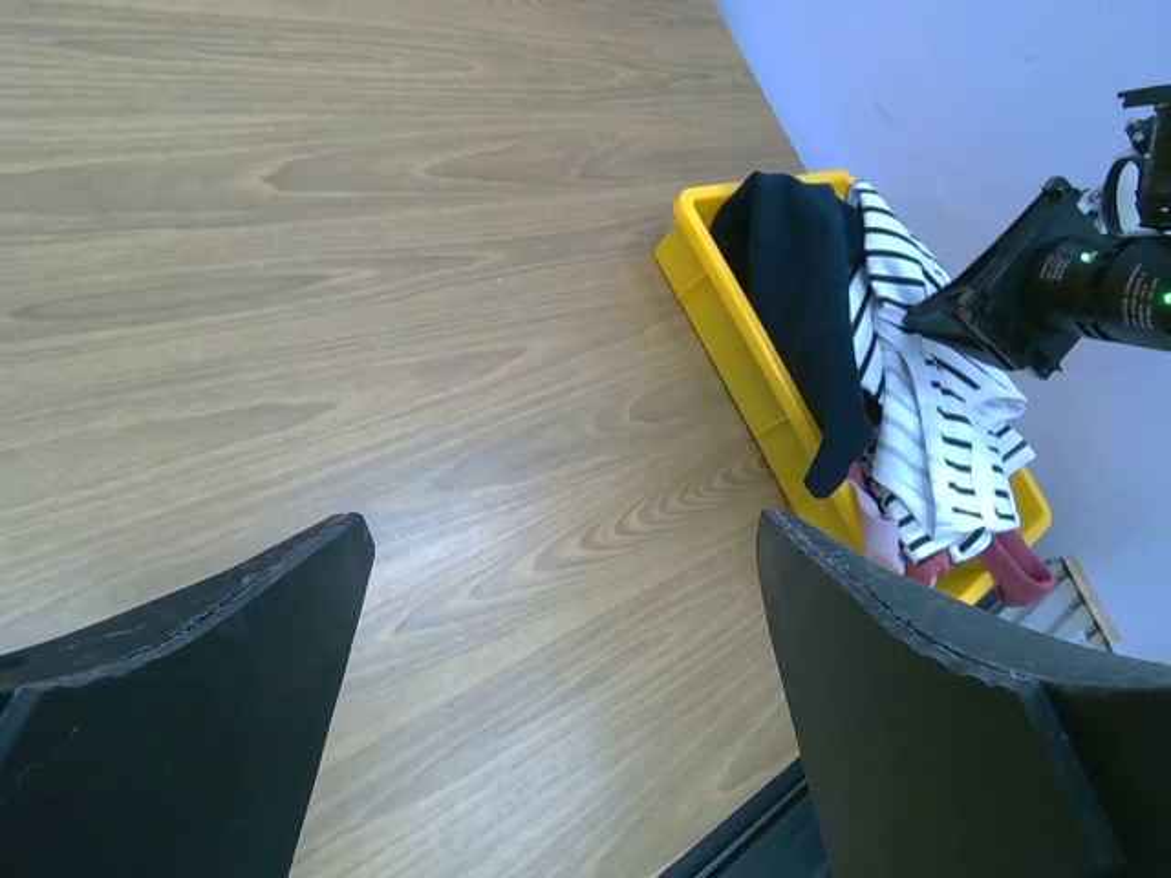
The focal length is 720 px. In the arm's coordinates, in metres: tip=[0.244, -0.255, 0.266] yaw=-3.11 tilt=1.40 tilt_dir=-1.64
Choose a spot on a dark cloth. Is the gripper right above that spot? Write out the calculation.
Dark cloth: pixel (787, 236)
Where the gripper would land: (324, 699)
Offset right in the picture ≈ 0.256 m
Offset up in the picture ≈ 0.328 m
Picture right, in the arm's axes = (cos(yaw), sin(yaw)) = (cos(-3.11), sin(-3.11)) = (-1.000, -0.032)
Picture up, in the arm's axes = (-sin(yaw), cos(yaw)) = (0.032, -1.000)
Move = offset right × picture right + offset up × picture up = 0.256 × (-1.000, -0.032) + 0.328 × (0.032, -1.000) = (-0.246, -0.336) m
New position = tip + move = (0.244, -0.255) + (-0.246, -0.336) = (-0.002, -0.591) m
Length of the move = √((-0.246)² + (-0.336)²) = 0.416 m
Lined up (within 0.02 m)? 0.416 ≥ 0.02, so no
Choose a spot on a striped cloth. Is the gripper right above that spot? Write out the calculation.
Striped cloth: pixel (945, 456)
Where the gripper would land: (324, 699)
Offset right in the picture ≈ 0.362 m
Offset up in the picture ≈ 0.168 m
Picture right, in the arm's axes = (cos(yaw), sin(yaw)) = (cos(-3.11), sin(-3.11)) = (-1.000, -0.032)
Picture up, in the arm's axes = (-sin(yaw), cos(yaw)) = (0.032, -1.000)
Move = offset right × picture right + offset up × picture up = 0.362 × (-1.000, -0.032) + 0.168 × (0.032, -1.000) = (-0.357, -0.180) m
New position = tip + move = (0.244, -0.255) + (-0.357, -0.180) = (-0.113, -0.435) m
Length of the move = √((-0.357)² + (-0.180)²) = 0.400 m
Lined up (within 0.02 m)? 0.400 ≥ 0.02, so no
